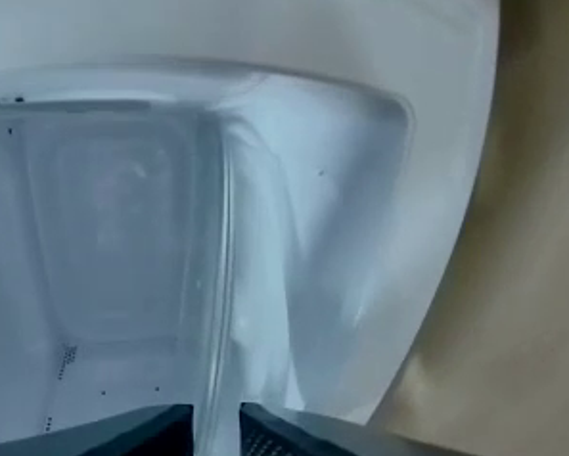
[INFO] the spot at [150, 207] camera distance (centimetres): 28.5
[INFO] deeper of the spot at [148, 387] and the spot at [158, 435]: spot at [148, 387]
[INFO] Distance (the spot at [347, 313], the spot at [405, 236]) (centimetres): 2.7
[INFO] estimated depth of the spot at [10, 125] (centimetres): 17.2
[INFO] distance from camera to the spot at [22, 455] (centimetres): 3.7
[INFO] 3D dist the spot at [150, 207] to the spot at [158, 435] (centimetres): 25.8
